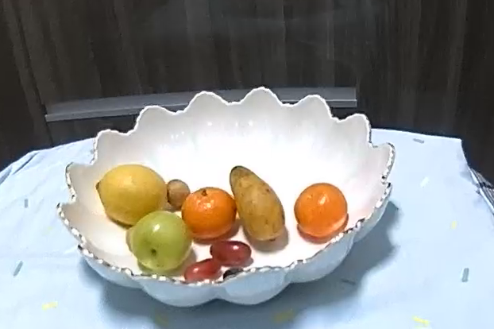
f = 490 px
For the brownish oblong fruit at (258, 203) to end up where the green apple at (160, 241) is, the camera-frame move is 7.4 centimetres left, 2.9 centimetres down and 1.9 centimetres back.
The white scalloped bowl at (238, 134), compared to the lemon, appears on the right side in the image.
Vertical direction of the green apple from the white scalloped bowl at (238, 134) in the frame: down
